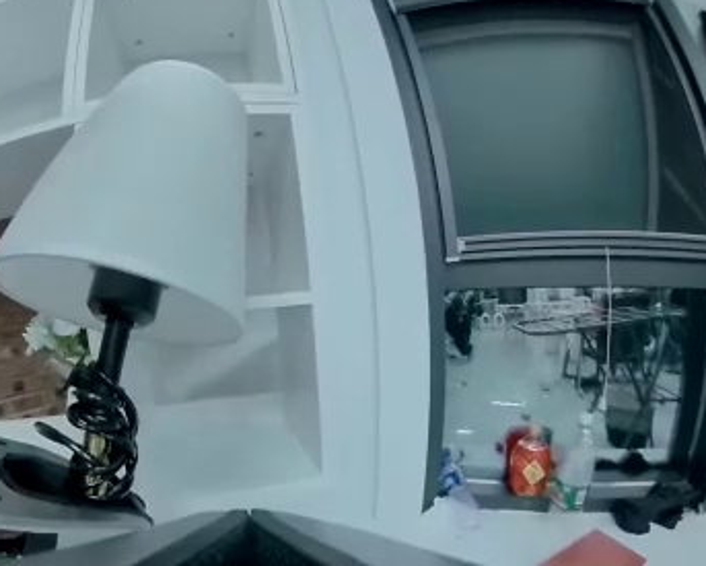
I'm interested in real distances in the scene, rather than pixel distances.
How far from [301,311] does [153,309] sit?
26.5 centimetres

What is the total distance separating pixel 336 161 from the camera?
1.964 feet

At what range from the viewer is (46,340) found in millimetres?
304

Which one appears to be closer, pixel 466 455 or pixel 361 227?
pixel 361 227

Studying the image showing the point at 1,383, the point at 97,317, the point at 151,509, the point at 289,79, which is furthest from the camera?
the point at 1,383

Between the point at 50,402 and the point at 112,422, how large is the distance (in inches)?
41.21

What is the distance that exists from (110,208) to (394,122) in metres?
0.58

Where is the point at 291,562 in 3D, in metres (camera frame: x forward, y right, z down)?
(0.063, -0.012, 0.077)

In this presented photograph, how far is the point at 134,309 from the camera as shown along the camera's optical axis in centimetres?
14.9

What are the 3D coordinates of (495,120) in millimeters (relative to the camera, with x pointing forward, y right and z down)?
(879, 408, -458)

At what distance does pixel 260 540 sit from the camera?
73 mm

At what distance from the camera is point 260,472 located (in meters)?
0.36

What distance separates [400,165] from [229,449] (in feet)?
1.91

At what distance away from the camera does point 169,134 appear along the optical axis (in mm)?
160

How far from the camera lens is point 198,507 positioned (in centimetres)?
27.8

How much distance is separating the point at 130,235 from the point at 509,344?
40.74 inches

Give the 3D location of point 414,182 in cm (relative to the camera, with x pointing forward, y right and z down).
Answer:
(59.1, 11.4, -18.2)

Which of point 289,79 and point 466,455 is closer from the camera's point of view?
point 289,79

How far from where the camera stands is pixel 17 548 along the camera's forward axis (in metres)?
0.05

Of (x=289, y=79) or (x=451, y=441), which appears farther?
(x=451, y=441)

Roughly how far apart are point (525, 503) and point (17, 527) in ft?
3.51

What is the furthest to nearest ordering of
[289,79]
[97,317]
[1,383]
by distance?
[1,383] → [289,79] → [97,317]

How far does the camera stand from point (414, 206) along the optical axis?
586mm
